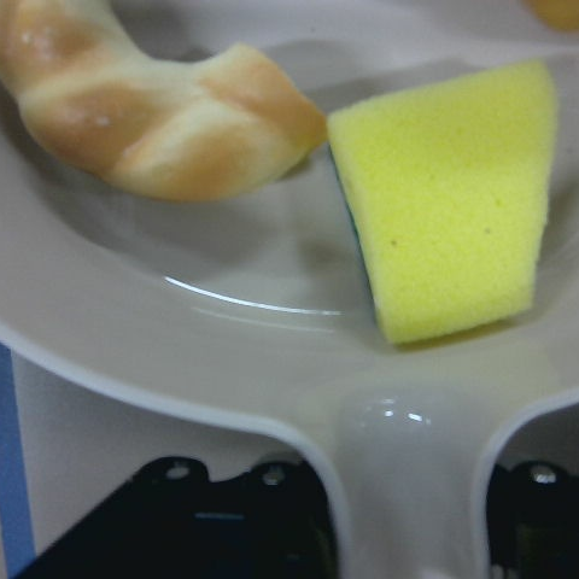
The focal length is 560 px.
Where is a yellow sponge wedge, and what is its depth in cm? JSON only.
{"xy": [444, 163], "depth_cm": 14.0}
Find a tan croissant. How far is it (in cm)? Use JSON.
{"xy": [212, 127], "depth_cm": 13.6}
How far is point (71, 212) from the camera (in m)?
0.16
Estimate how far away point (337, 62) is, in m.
0.16
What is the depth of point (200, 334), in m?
0.15
